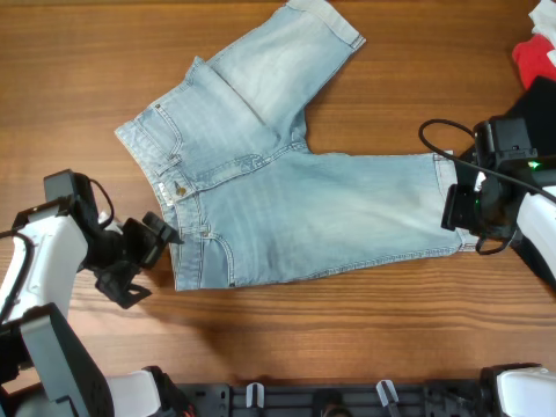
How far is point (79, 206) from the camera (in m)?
0.627
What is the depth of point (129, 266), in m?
0.751
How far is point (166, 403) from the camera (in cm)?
69.6
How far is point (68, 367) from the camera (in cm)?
42.8
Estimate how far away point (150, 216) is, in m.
0.811
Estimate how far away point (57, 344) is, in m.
0.426
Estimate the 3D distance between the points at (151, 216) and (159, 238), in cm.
4.5
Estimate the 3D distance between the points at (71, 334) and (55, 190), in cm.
30.4
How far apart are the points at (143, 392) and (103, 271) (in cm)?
17.9
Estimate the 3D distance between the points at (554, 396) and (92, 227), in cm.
54.7
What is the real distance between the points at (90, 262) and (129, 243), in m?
0.071
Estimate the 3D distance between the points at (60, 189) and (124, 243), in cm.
11.1
